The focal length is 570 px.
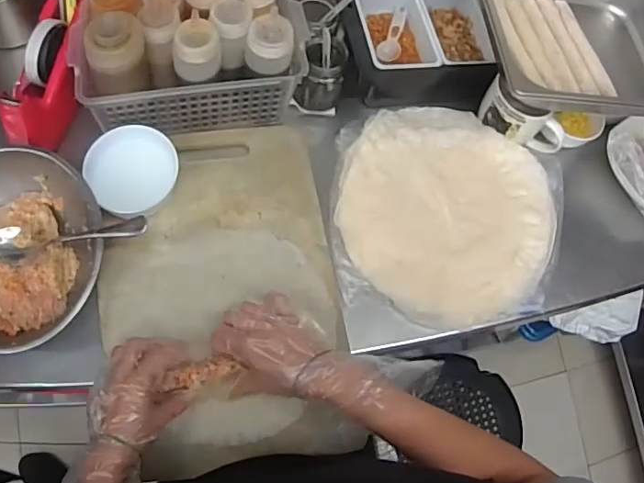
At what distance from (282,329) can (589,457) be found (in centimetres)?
135.6

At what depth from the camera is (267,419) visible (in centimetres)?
57.5

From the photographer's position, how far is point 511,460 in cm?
42.7

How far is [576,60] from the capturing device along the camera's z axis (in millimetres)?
667

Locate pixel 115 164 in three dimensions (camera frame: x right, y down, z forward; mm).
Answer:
(-220, -77, 571)

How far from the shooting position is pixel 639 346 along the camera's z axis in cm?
141.7

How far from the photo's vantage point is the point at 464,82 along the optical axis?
2.478 ft

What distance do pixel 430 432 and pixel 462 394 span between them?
63.5 centimetres

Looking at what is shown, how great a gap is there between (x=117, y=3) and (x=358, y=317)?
431mm

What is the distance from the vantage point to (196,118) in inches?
25.12

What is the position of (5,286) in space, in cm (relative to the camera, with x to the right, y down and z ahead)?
(-33.4, 5.8, 53.2)

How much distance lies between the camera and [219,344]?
0.534 m

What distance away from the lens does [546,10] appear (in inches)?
27.56

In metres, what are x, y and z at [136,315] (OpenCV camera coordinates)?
(-0.200, 0.084, 0.589)

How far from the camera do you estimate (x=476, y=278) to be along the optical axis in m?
0.641
